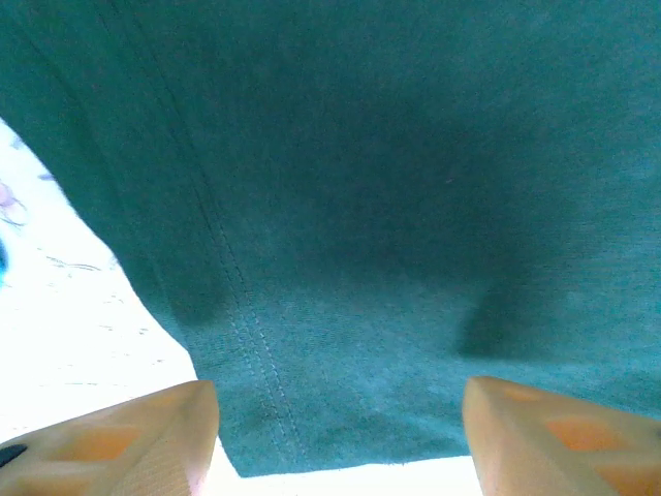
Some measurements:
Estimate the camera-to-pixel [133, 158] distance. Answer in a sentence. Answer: From where the picture was taken, pixel [133, 158] is about 97 mm away.
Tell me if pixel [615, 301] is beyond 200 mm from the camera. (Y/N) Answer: N
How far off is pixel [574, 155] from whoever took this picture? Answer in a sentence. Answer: From the lens, pixel [574, 155] is about 84 mm away.
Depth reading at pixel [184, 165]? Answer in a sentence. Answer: The z-distance from the camera to pixel [184, 165] is 97 mm.
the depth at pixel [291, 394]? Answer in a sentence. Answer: The range from the camera to pixel [291, 394] is 125 mm.
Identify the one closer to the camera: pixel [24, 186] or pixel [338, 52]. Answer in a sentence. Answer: Looking at pixel [24, 186] and pixel [338, 52], the camera sits closer to pixel [338, 52].
